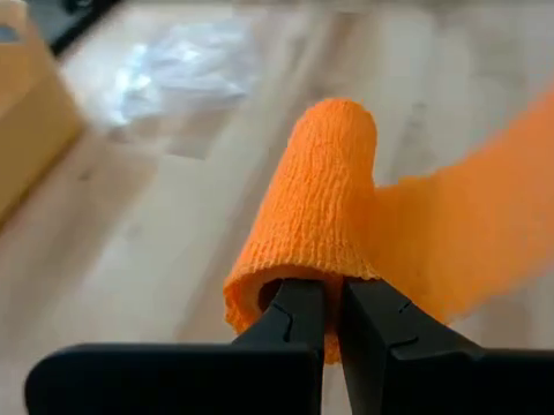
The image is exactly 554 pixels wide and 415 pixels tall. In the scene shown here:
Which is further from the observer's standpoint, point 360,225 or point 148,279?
point 148,279

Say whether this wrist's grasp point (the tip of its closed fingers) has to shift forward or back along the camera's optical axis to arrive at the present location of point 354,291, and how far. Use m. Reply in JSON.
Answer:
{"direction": "back", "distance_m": 0.029}

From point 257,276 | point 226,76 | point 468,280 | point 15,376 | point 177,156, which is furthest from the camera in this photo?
point 226,76

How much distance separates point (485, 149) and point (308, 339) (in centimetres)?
28.9

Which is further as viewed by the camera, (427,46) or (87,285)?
(427,46)

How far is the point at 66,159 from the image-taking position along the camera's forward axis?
395 mm

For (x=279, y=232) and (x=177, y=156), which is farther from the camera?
(x=177, y=156)

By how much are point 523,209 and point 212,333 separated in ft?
0.75

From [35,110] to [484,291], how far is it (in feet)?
1.33

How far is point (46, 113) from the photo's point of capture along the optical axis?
0.37 metres

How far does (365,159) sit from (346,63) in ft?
0.98

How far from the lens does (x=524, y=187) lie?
0.26 m

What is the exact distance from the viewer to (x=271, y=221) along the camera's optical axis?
0.11 meters

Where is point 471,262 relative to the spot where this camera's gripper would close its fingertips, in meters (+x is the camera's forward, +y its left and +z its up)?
(0.125, -0.111, -0.015)

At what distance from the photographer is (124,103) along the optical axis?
1.432ft

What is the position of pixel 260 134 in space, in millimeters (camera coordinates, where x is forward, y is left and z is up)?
(356, 16, 69)

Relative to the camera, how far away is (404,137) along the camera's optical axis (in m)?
0.32

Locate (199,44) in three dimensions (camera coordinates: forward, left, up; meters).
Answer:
(0.485, 0.100, 0.210)

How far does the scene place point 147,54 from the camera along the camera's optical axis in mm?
495

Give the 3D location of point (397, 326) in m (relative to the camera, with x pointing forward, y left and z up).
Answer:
(0.065, -0.021, -0.021)

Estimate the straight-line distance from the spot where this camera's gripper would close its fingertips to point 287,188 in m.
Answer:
0.03

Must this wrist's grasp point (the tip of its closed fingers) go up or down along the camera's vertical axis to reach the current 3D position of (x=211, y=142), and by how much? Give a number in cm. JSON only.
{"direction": "up", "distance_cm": 8.3}

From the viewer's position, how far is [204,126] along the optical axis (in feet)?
1.25

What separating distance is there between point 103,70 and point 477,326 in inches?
19.96

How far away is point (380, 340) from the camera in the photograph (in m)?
0.06

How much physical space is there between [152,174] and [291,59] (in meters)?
0.20

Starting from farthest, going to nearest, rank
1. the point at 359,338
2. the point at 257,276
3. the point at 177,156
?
1. the point at 177,156
2. the point at 257,276
3. the point at 359,338
